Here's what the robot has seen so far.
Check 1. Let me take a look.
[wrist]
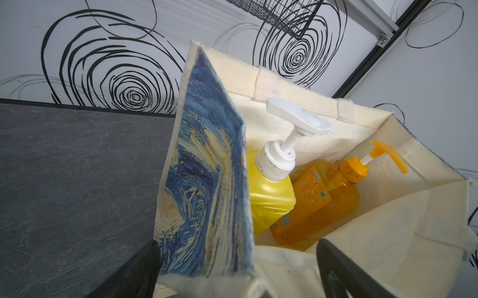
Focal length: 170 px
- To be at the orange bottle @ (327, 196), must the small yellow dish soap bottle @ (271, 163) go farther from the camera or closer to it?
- farther
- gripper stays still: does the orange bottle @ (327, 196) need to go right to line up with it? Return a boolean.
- false
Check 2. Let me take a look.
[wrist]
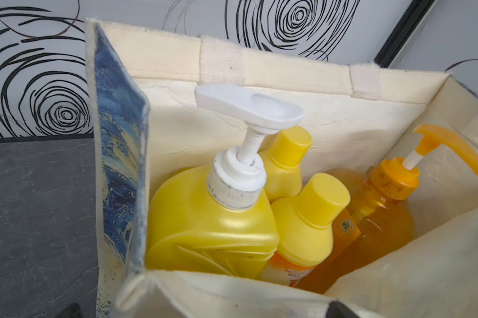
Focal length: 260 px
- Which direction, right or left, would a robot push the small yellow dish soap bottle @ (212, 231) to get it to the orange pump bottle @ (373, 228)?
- right
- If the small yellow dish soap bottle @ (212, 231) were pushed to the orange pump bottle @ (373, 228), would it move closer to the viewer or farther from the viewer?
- farther
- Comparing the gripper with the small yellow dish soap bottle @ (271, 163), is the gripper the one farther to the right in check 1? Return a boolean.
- false
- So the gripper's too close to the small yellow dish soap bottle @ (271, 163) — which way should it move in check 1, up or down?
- down
